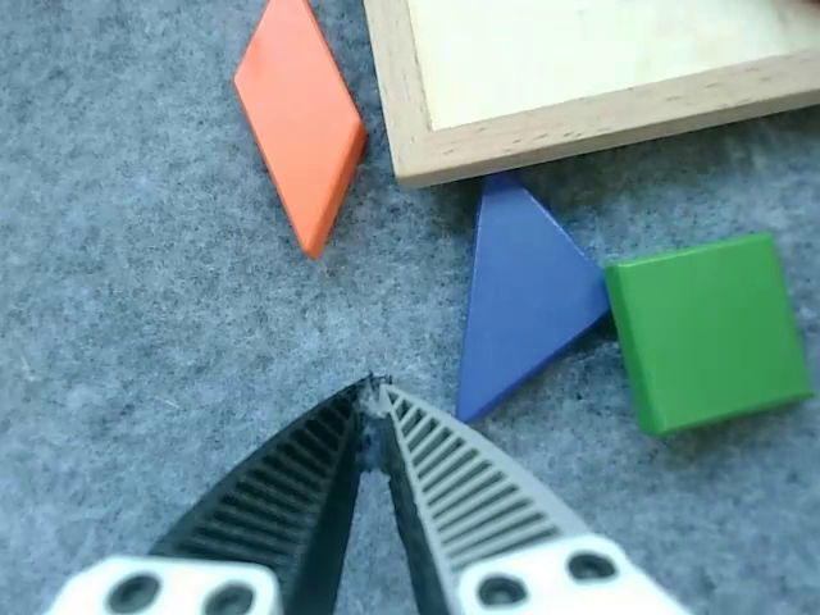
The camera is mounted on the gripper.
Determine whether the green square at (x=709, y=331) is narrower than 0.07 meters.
Yes

